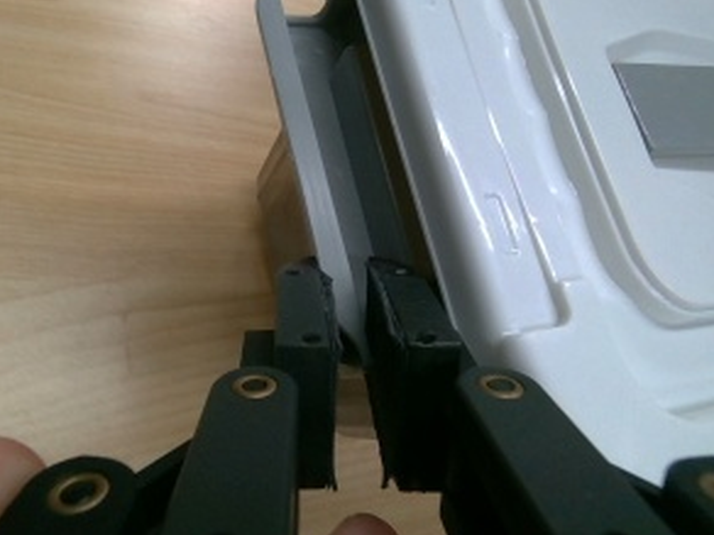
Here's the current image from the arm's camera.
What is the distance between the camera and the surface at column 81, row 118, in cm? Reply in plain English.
From the viewpoint of this photo, the surface at column 81, row 118 is 21.2 centimeters away.

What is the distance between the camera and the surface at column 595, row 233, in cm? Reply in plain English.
From the viewpoint of this photo, the surface at column 595, row 233 is 13.0 centimeters away.

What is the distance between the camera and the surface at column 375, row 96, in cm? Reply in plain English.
From the viewpoint of this photo, the surface at column 375, row 96 is 14.4 centimeters away.

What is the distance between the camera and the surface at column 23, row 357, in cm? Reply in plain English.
From the viewpoint of this photo, the surface at column 23, row 357 is 16.2 centimeters away.

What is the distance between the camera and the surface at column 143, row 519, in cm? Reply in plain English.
From the viewpoint of this photo, the surface at column 143, row 519 is 5.7 centimeters away.

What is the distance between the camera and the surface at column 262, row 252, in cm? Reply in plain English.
From the viewpoint of this photo, the surface at column 262, row 252 is 22.8 centimeters away.

